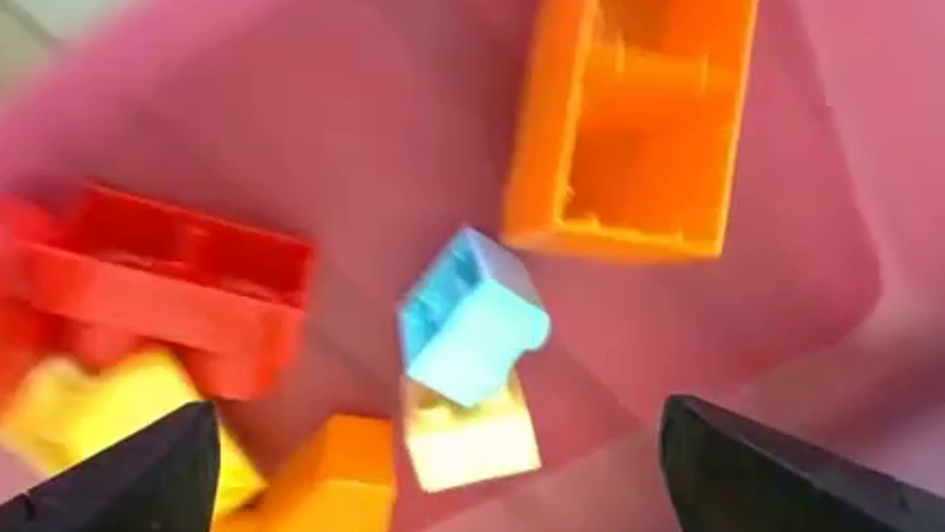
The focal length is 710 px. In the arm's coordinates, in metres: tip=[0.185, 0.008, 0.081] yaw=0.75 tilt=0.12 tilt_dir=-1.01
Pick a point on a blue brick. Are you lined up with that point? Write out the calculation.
Blue brick: pixel (472, 318)
Spot straight below the gripper: (438, 230)
Error right in the picture ≈ 0.007 m
Error up in the picture ≈ -0.010 m
Picture right, in the arm's axes = (cos(yaw), sin(yaw)) = (cos(0.75), sin(0.75)) = (0.732, 0.682)
Picture up, in the arm's axes = (-sin(yaw), cos(yaw)) = (-0.682, 0.732)
Move = error right × picture right + error up × picture up = 0.007 × (0.732, 0.682) + (-0.010) × (-0.682, 0.732) = (0.012, -0.003) m
Goal = tip + move = (0.185, 0.008) + (0.012, -0.003) = (0.197, 0.005) m
Distance to move = √(0.012² + (-0.003)²) = 0.012 m
Lined up (within 0.02 m)? 0.012 < 0.02, so yes
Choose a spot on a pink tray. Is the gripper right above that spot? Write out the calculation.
Pink tray: pixel (290, 96)
Spot straight below the gripper: (438, 230)
Error right in the picture ≈ -0.037 m
Error up in the picture ≈ 0.035 m
Picture right, in the arm's axes = (cos(yaw), sin(yaw)) = (cos(0.75), sin(0.75)) = (0.732, 0.682)
Picture up, in the arm's axes = (-sin(yaw), cos(yaw)) = (-0.682, 0.732)
Move = error right × picture right + error up × picture up = -0.037 × (0.732, 0.682) + 0.035 × (-0.682, 0.732) = (-0.051, 0.000) m
Goal = tip + move = (0.185, 0.008) + (-0.051, 0.000) = (0.134, 0.008) m
Distance to move = √((-0.051)² + 0.000²) = 0.051 m
Lined up (within 0.02 m)? 0.051 ≥ 0.02, so no
